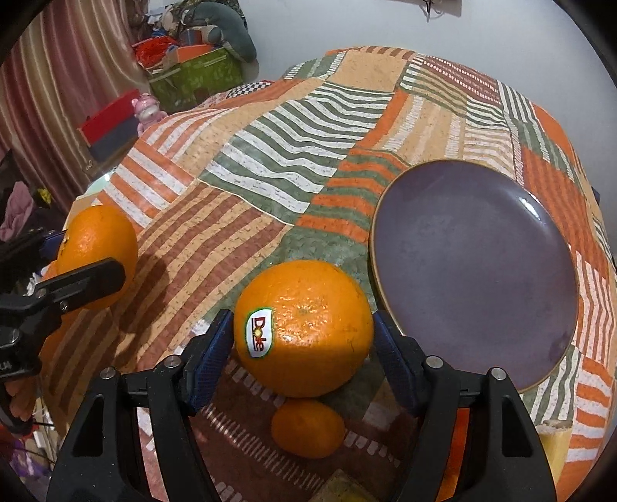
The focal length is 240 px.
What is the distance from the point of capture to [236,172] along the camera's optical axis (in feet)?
0.737

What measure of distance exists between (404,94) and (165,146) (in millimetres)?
343

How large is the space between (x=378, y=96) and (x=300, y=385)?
0.378 metres

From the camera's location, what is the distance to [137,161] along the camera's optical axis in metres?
0.208

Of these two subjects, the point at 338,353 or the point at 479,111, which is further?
the point at 479,111

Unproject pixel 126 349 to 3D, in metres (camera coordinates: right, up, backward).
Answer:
(-0.122, -0.065, -0.124)

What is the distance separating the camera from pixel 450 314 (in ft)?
0.402

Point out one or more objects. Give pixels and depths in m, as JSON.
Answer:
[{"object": "Dole sticker", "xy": [259, 333], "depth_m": 0.090}, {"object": "smaller orange fruit", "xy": [308, 427], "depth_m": 0.082}]

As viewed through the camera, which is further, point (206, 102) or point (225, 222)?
point (206, 102)

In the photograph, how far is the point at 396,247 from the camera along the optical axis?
146 mm

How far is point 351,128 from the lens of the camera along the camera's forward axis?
0.261 metres

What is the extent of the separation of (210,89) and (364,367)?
1.479 meters

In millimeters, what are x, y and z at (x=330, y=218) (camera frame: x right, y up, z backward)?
(22, 28, -176)

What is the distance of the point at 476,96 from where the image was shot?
276 mm

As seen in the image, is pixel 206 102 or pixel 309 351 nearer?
pixel 309 351

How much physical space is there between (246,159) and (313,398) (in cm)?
22.0

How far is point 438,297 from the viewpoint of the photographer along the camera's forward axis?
129 mm

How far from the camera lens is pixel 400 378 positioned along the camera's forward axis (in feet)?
0.236
